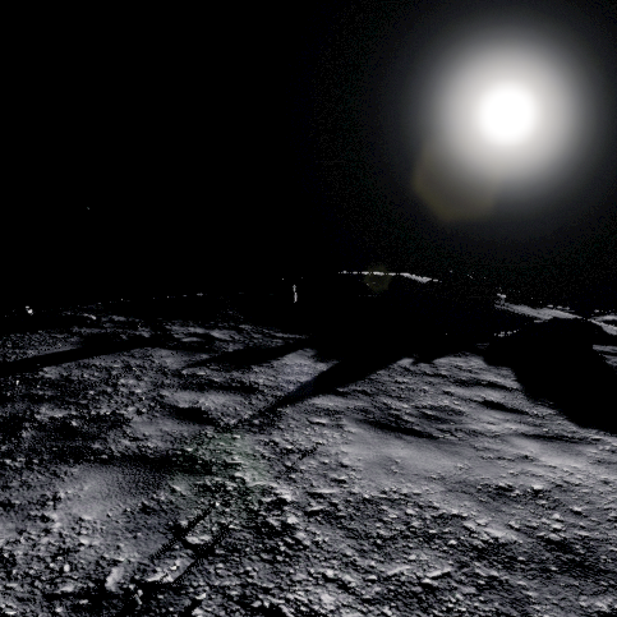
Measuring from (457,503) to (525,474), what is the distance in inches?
35.8

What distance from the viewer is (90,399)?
5199 mm

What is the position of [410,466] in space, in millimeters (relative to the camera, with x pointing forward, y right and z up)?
(3599, 939, -1457)

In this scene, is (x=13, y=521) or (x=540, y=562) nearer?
(x=540, y=562)

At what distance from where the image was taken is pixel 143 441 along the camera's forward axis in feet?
13.7

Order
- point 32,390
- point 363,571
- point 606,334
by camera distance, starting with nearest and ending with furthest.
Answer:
point 363,571
point 32,390
point 606,334

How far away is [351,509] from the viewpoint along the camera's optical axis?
9.70 ft

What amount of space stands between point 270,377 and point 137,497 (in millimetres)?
3343

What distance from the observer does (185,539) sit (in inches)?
104

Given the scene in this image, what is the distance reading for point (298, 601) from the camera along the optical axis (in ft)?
6.97

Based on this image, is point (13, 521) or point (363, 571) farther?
point (13, 521)

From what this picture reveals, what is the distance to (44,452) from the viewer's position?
152 inches

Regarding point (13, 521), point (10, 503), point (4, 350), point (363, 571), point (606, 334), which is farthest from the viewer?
point (606, 334)

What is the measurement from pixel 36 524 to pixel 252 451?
170 centimetres

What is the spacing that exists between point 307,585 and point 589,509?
225 centimetres

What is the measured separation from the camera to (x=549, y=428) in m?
4.82

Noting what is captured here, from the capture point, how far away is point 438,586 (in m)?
2.18

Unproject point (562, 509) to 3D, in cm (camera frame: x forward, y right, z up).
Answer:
(289, 194, -154)

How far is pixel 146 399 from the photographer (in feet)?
17.3

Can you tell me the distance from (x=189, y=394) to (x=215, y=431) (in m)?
1.21

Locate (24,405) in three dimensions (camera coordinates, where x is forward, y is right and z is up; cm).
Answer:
(494, -321, -114)

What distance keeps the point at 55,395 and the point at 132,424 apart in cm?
141

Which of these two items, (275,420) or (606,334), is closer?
(275,420)
